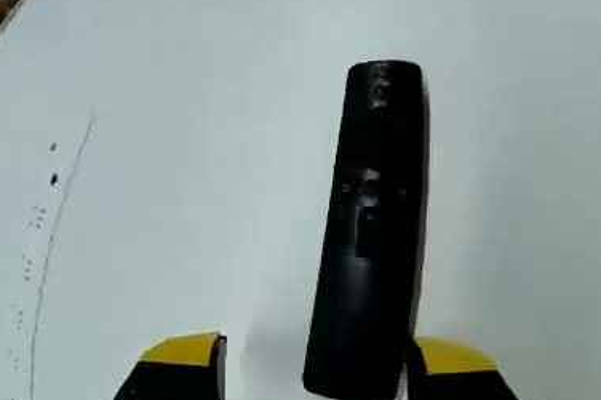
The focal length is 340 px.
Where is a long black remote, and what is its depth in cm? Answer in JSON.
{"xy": [358, 338], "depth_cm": 11.8}
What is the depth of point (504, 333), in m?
0.117
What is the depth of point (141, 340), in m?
0.149
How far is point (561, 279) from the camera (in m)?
0.118
